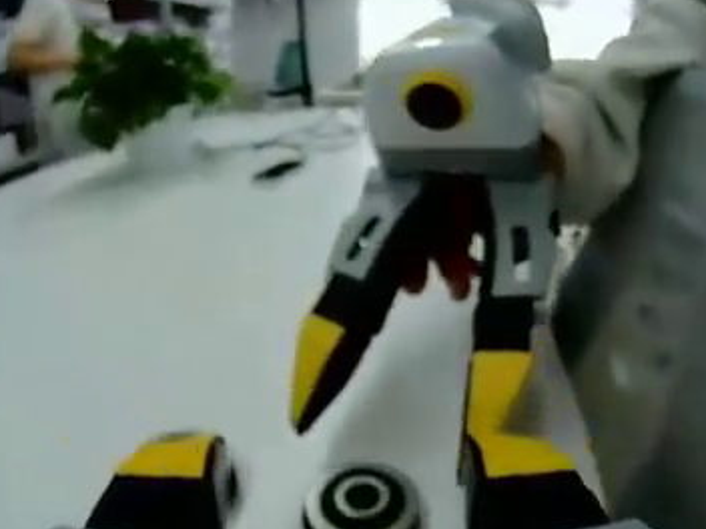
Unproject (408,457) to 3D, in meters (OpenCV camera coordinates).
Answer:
(0.025, 0.088, 0.178)

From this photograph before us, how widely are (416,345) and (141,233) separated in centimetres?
35.8

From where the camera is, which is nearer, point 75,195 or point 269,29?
point 75,195

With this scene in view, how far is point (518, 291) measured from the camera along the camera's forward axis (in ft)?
0.498

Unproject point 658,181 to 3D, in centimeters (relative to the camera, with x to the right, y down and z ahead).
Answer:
(19.6, -4.9, 21.7)

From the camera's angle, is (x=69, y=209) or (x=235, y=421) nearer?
(x=235, y=421)

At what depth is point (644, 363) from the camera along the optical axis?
201mm

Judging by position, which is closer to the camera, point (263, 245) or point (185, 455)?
point (185, 455)

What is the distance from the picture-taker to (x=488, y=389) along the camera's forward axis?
0.437 feet

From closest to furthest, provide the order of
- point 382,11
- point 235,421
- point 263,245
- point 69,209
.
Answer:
1. point 235,421
2. point 263,245
3. point 69,209
4. point 382,11

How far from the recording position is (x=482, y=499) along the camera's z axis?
7.8 cm

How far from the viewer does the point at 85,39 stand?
60.5cm

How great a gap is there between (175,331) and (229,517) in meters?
0.158

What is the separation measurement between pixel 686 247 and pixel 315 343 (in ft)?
0.686

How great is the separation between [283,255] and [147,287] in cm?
12.6

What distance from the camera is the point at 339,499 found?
0.455 feet

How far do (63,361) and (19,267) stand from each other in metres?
0.238

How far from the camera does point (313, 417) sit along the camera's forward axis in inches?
6.56

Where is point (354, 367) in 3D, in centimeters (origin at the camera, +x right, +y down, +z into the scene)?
(0.1, 4.5, 18.1)

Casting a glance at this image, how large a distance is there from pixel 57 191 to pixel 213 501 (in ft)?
2.884

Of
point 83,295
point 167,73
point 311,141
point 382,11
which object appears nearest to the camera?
point 83,295

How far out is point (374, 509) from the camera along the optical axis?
0.135 metres

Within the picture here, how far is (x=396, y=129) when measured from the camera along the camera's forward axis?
17.3 cm
